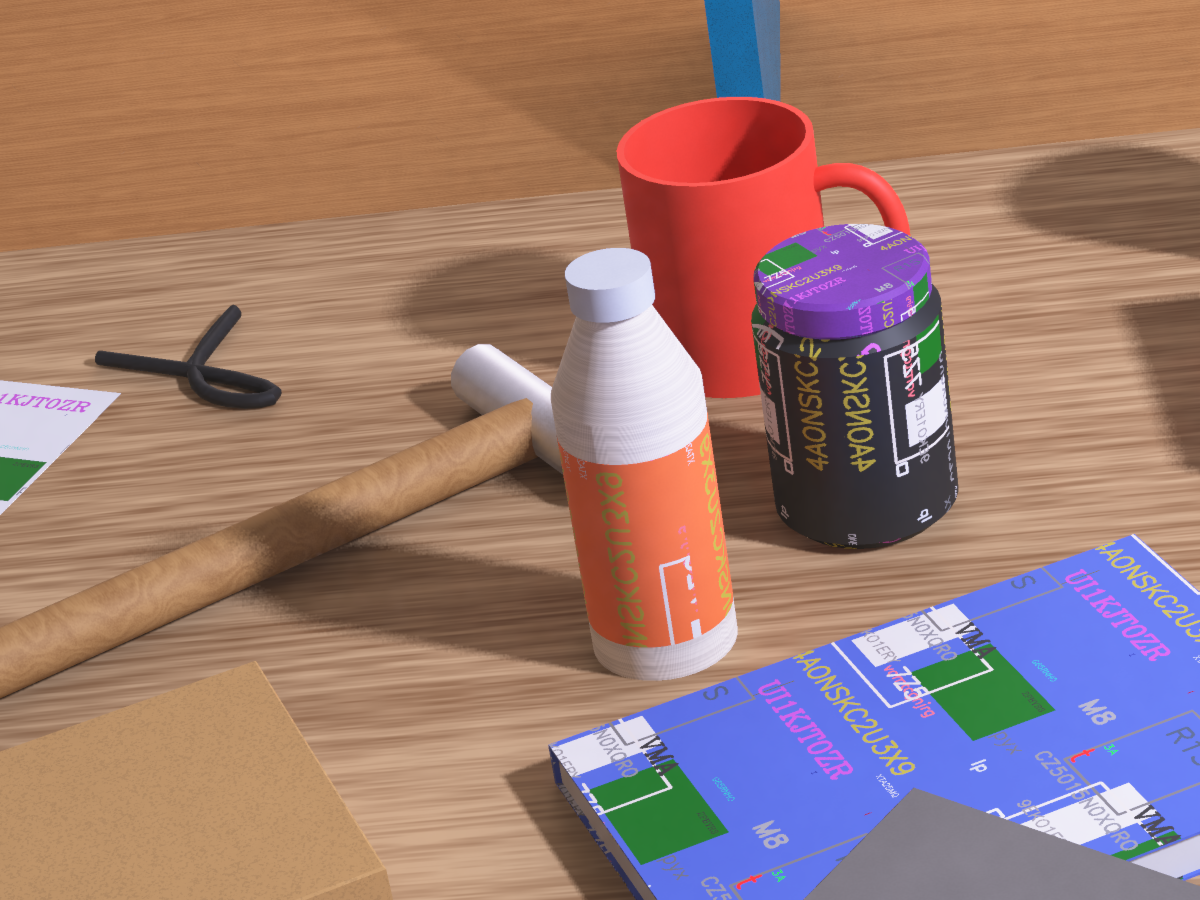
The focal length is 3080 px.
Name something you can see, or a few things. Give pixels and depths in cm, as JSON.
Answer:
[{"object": "bottle", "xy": [640, 478], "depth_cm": 108.4}, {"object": "hammer", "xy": [296, 525], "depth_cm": 121.5}]

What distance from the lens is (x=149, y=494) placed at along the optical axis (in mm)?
1294

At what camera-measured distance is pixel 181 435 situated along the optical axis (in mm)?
1333

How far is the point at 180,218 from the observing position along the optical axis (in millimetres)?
3076

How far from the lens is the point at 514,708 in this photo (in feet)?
3.698

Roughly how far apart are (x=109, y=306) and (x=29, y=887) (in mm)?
497

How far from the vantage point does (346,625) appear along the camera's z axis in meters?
1.189

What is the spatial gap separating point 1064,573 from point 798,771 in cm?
14.3

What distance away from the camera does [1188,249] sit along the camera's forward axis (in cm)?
134.8

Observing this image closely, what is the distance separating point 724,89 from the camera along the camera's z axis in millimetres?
2784

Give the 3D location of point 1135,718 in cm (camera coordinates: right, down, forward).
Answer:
(18.1, 9.1, 104.2)

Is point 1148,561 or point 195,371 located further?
point 195,371

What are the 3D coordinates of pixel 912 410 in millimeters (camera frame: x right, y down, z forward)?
(117, -15, 1152)

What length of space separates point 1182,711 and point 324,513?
36.0 centimetres

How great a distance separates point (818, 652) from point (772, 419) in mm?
110

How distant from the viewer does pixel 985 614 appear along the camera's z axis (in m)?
1.106

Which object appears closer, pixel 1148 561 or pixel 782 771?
pixel 782 771

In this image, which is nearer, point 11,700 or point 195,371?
point 11,700
